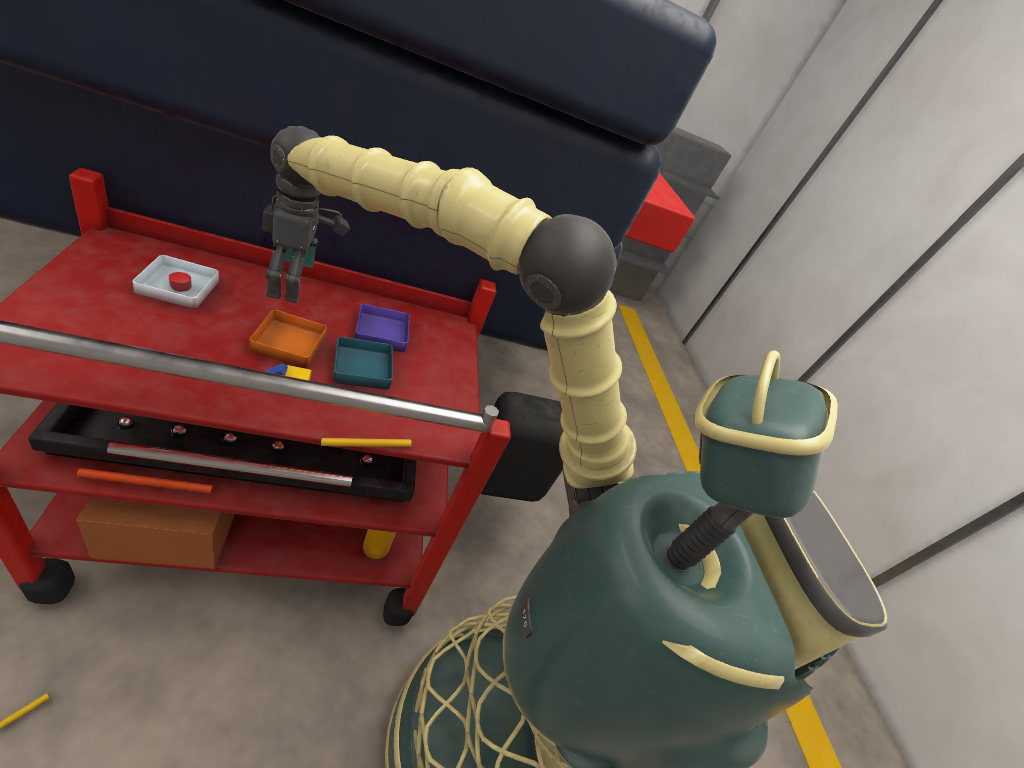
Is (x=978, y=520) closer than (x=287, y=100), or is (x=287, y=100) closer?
(x=287, y=100)

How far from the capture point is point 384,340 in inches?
49.02

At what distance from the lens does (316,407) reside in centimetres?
105.8

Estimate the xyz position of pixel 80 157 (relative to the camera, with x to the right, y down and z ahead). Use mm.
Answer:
(-1019, -535, 1169)

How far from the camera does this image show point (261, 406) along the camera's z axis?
39.80 inches

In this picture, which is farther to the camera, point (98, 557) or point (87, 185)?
point (98, 557)

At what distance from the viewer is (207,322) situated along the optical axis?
3.679ft

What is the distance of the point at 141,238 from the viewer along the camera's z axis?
4.080 feet

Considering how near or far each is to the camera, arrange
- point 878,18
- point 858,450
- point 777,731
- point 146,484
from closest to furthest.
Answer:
point 146,484
point 777,731
point 858,450
point 878,18

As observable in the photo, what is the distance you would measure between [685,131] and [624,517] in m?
3.342

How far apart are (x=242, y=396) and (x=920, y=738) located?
2.610m

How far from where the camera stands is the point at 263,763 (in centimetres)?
125.1

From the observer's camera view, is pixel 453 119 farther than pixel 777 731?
No

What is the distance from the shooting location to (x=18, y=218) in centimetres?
126.2

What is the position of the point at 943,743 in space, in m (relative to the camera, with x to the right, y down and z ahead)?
(1.567, 1.305, 1.798)

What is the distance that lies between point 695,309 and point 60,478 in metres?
3.626

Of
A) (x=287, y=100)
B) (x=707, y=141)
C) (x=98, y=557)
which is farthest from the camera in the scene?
(x=707, y=141)

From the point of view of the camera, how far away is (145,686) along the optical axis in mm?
1277

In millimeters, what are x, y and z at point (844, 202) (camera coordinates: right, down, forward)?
(1794, -979, 2671)

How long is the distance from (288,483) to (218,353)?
348mm

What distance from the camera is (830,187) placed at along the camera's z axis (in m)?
2.779

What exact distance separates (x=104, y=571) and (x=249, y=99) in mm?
1351

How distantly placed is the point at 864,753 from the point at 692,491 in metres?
1.909
